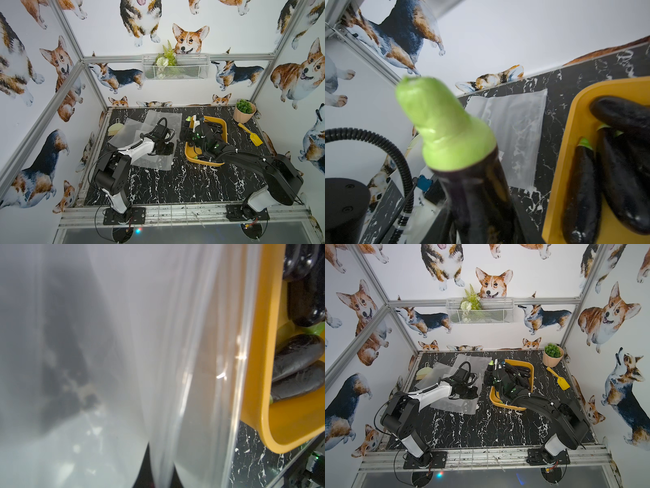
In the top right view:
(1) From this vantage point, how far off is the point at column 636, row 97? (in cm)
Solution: 23.1 cm, roughly.
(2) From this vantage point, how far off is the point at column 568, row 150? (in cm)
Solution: 21.7 cm, roughly.
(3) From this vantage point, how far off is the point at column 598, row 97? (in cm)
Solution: 24.4 cm, roughly.
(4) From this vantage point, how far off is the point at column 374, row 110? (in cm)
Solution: 55.7 cm, roughly.
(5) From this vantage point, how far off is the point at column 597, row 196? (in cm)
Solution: 19.4 cm, roughly.
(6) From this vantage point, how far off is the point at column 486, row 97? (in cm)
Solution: 49.6 cm, roughly.
